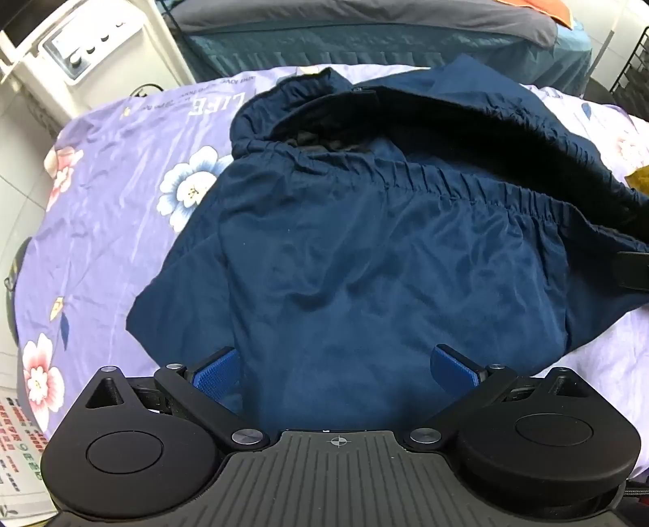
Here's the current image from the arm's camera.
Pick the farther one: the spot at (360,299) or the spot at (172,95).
the spot at (172,95)
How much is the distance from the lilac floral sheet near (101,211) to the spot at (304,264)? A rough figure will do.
about 401 millimetres
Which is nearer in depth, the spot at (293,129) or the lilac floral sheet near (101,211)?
the spot at (293,129)
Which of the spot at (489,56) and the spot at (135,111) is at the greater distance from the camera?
the spot at (489,56)
